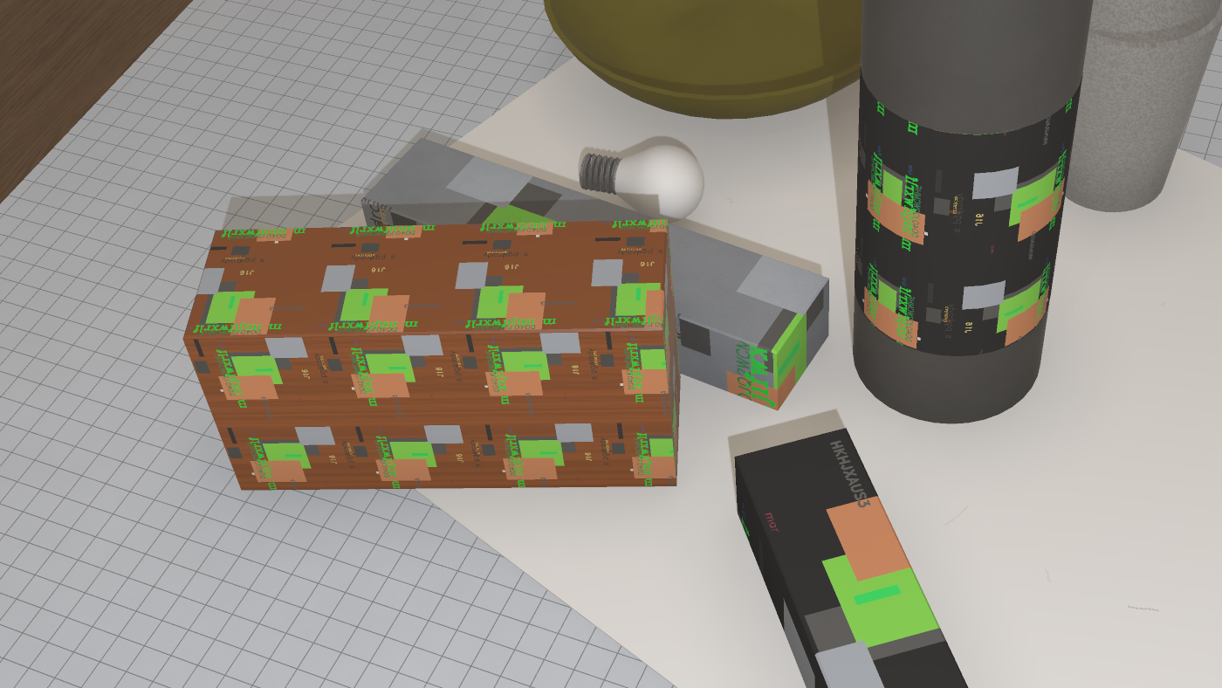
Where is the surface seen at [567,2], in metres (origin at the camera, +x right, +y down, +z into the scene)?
(-0.021, -0.166, 0.845)

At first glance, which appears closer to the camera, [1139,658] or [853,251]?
[1139,658]

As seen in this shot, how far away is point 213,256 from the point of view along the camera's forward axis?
0.659 meters

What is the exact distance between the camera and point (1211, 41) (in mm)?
698

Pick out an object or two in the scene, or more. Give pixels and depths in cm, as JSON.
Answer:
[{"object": "box", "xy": [442, 355], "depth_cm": 63.0}]

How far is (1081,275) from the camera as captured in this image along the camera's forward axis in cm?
73.9

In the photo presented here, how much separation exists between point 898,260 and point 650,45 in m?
0.269

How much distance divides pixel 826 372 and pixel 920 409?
0.045 meters

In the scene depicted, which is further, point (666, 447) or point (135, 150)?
point (135, 150)

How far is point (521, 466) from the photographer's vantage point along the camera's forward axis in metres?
0.675

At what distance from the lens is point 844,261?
0.757 metres

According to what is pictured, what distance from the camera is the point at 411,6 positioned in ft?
2.991

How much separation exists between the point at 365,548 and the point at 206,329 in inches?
4.23

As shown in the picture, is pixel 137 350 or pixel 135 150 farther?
pixel 135 150

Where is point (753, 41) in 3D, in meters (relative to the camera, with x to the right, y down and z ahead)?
(0.071, -0.150, 0.860)

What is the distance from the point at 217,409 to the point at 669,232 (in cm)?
19.9

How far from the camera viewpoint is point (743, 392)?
0.705m

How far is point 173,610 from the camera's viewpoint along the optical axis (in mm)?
661
